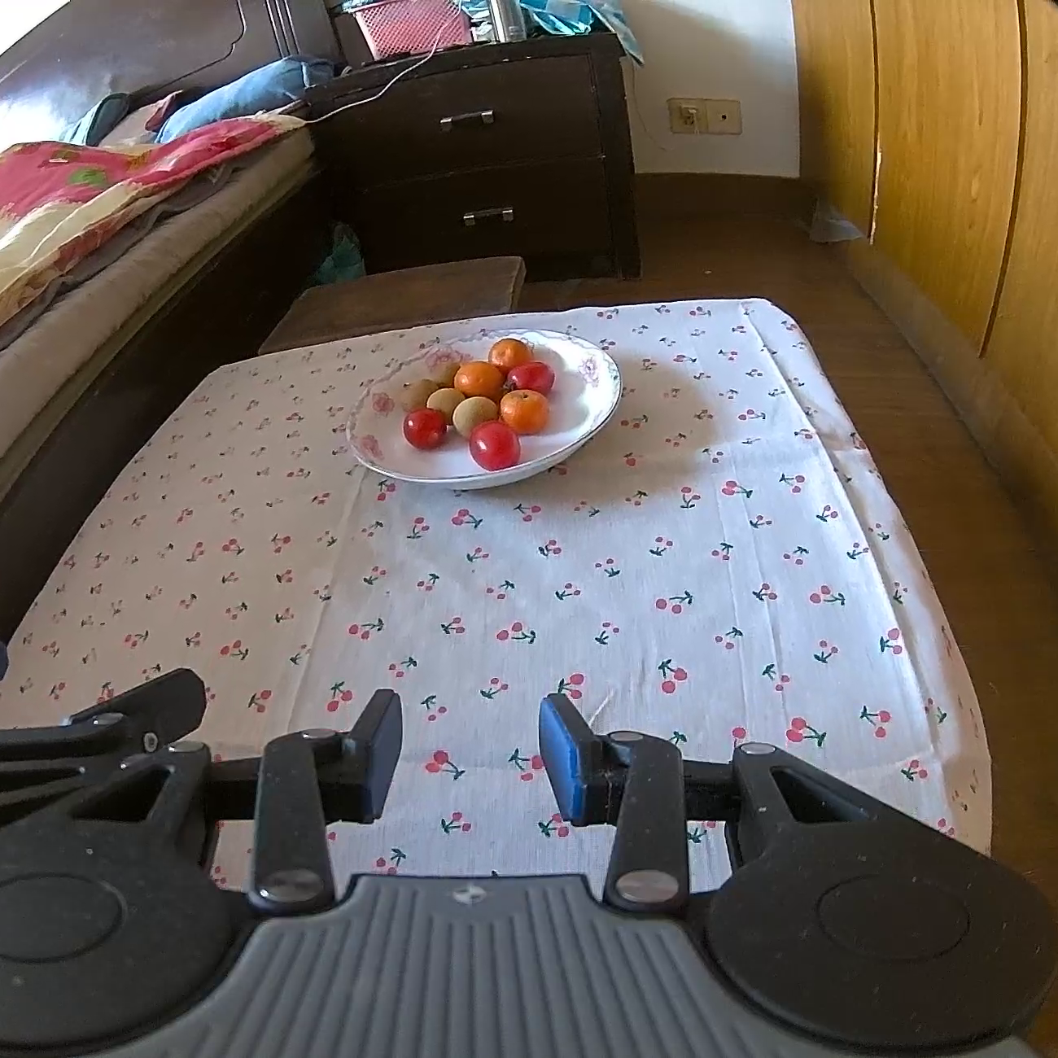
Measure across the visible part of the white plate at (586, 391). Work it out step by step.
Physical size ≈ 18.3 cm
Opposite edges: (350, 449), (618, 372)
Apparent size = √((618 - 350)² + (449 - 372)²) = 279 px
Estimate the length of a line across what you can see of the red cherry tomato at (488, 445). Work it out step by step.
Physical size ≈ 3.1 cm
Opposite edges: (469, 445), (520, 445)
Apparent size = 520 - 469 = 51 px
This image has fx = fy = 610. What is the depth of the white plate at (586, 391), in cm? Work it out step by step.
Distance from the camera = focal length × physical size / apparent size = 610 × 18.3 / 279 = 40.0 cm
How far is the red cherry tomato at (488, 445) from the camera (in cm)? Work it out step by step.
Distance from the camera = focal length × physical size / apparent size = 610 × 3.1 / 51 = 37.1 cm
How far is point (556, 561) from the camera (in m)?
0.326
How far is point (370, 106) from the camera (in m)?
0.839
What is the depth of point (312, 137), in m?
0.892
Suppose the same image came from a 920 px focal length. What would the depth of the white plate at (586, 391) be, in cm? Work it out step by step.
Distance from the camera = focal length × physical size / apparent size = 920 × 18.3 / 279 = 60.3 cm
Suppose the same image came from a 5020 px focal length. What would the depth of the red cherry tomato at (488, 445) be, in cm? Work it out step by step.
Distance from the camera = focal length × physical size / apparent size = 5020 × 3.1 / 51 = 305.1 cm
